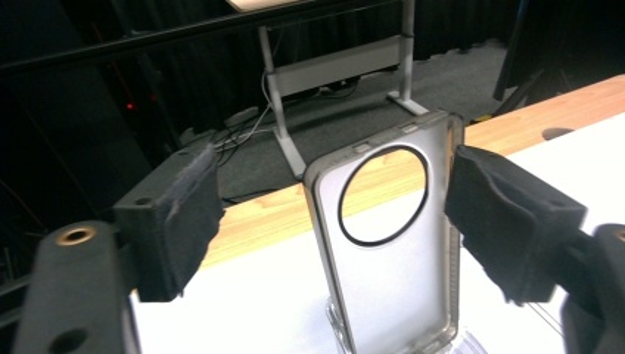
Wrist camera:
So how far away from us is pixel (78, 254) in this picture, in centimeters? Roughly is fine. 6 centimeters
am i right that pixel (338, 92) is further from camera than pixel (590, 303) Yes
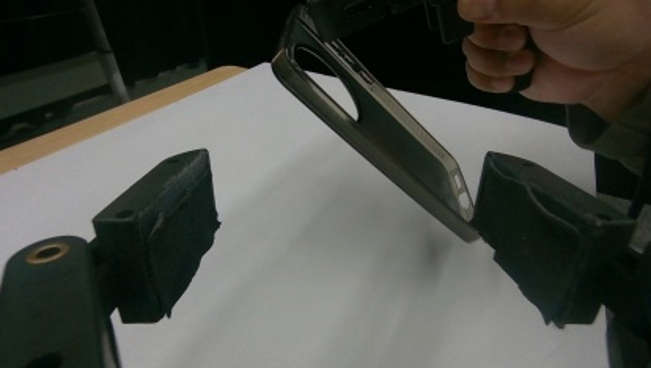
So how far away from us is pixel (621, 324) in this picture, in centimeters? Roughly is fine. 7 centimeters
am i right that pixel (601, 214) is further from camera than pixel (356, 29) No
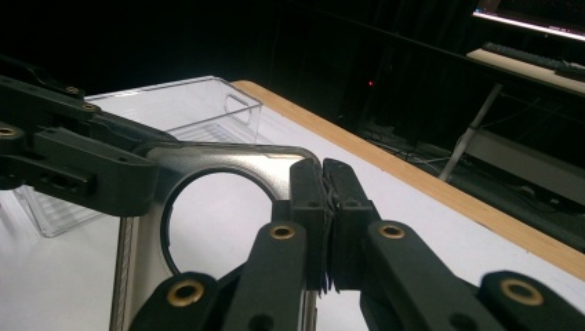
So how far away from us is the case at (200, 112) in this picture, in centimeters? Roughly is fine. 48 centimeters
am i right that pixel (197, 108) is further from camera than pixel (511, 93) No
